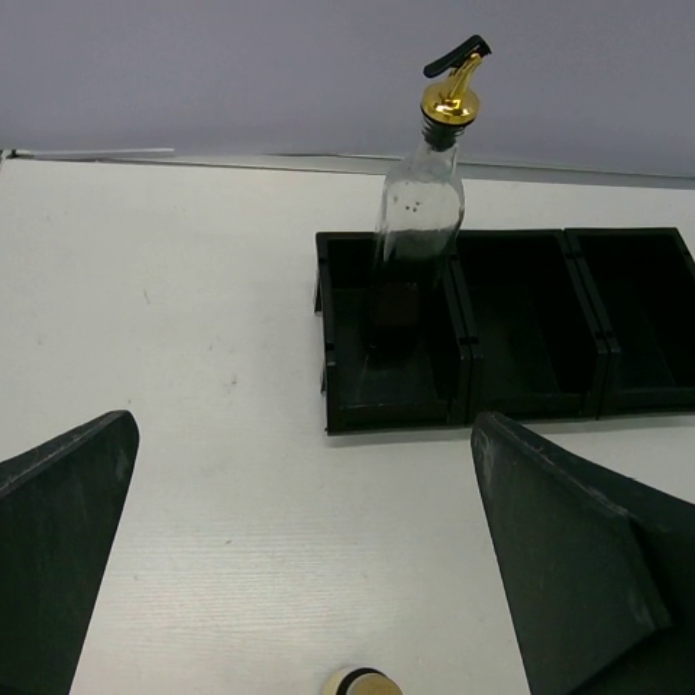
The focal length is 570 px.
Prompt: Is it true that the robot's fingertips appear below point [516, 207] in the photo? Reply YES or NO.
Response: YES

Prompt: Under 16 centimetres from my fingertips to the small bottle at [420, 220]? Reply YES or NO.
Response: NO

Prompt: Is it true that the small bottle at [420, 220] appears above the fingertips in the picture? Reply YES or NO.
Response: YES

